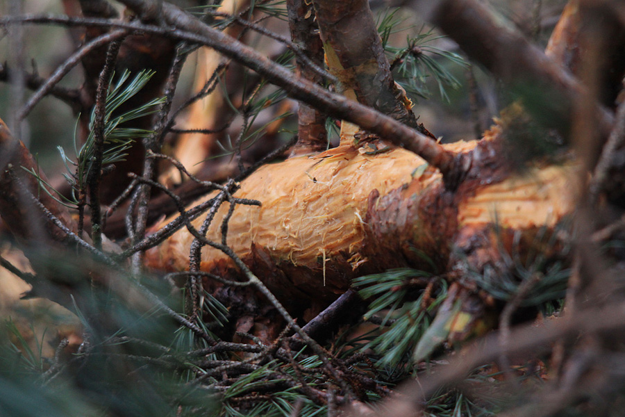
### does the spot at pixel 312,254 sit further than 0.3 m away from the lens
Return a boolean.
True

